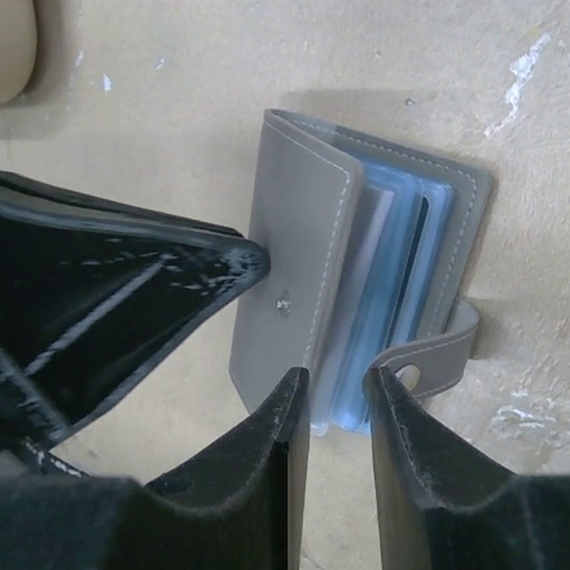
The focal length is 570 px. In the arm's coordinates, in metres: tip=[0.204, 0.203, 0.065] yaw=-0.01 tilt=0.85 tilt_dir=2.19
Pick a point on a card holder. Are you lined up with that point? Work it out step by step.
Card holder: pixel (312, 152)
Spot straight below the gripper: (412, 340)
Offset right in the picture: about -0.020 m
Offset up in the picture: about 0.058 m
Picture right, in the arm's axes = (cos(yaw), sin(yaw)) = (cos(-0.01), sin(-0.01)) = (1.000, -0.010)
Picture up, in the arm's axes = (-sin(yaw), cos(yaw)) = (0.010, 1.000)
Move = offset right * picture right + offset up * picture up = -0.020 * (1.000, -0.010) + 0.058 * (0.010, 1.000) = (-0.019, 0.058) m
New position = tip + move = (0.204, 0.203) + (-0.019, 0.058) = (0.185, 0.261) m
Distance to move = sqrt((-0.019)^2 + 0.058^2) = 0.061 m
Lined up (within 0.02 m)? 0.061 >= 0.02, so no
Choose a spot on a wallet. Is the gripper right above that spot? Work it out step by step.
Wallet: pixel (355, 307)
Spot straight below the gripper: (412, 340)
Offset right in the picture: about -0.012 m
Offset up in the picture: about 0.012 m
Picture right, in the arm's axes = (cos(yaw), sin(yaw)) = (cos(-0.01), sin(-0.01)) = (1.000, -0.010)
Picture up, in the arm's axes = (-sin(yaw), cos(yaw)) = (0.010, 1.000)
Move = offset right * picture right + offset up * picture up = -0.012 * (1.000, -0.010) + 0.012 * (0.010, 1.000) = (-0.012, 0.012) m
New position = tip + move = (0.204, 0.203) + (-0.012, 0.012) = (0.192, 0.215) m
Distance to move = sqrt((-0.012)^2 + 0.012^2) = 0.017 m
Lined up (within 0.02 m)? 0.017 < 0.02, so yes
